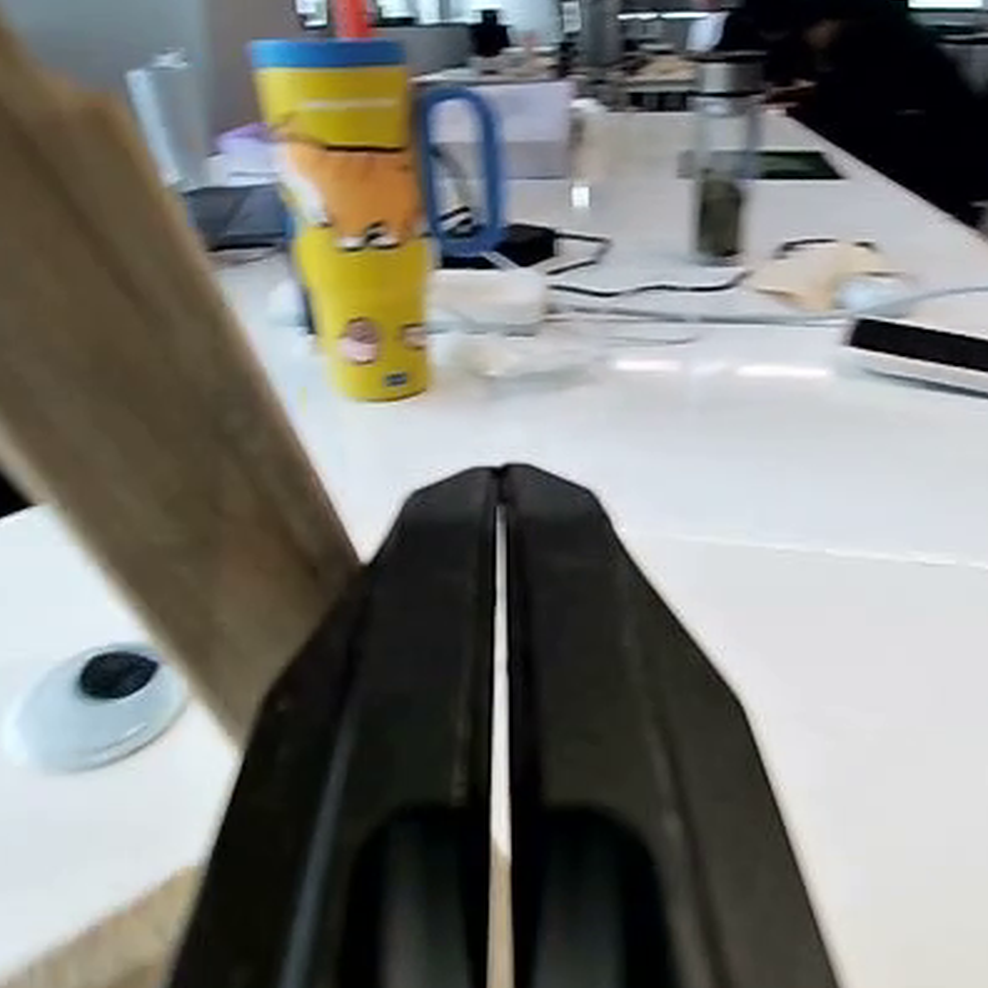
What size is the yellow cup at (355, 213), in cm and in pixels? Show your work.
Actual span ≈ 19.8 cm
Edges: (324, 41), (389, 397)
Span in pixels = √((389 - 324)² + (397 - 41)²) = 362 px
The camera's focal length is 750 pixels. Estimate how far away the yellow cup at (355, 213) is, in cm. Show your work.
Distance from the camera = focal length · actual span / span in pixels = 750 · 19.8 / 362 = 41.0 cm
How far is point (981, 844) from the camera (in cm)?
21.4
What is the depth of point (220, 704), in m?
0.097
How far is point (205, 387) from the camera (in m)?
0.089
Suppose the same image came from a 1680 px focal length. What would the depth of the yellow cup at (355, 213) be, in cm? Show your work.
Distance from the camera = focal length · actual span / span in pixels = 1680 · 19.8 / 362 = 91.9 cm
